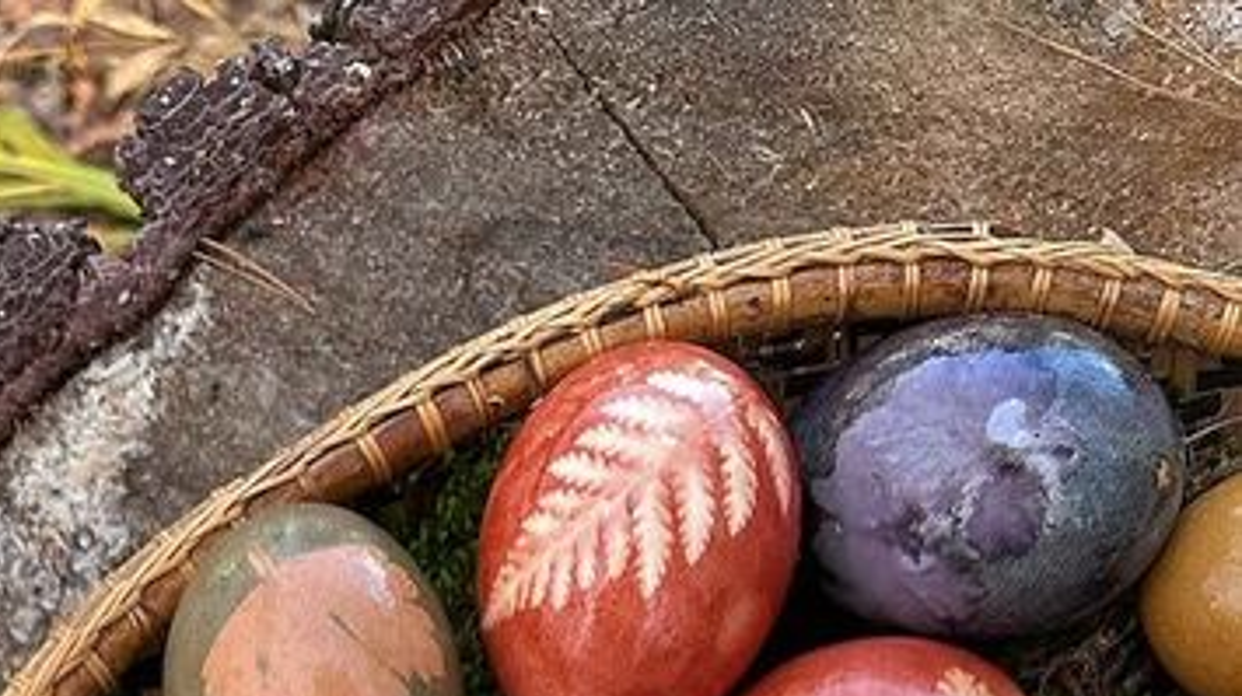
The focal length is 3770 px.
Edge to edge, the mottled purple egg at 988,477 spans 1.7 inches.
The distance between the camera and the red egg with fern imprint at 638,547 comes out to 20.2 inches.
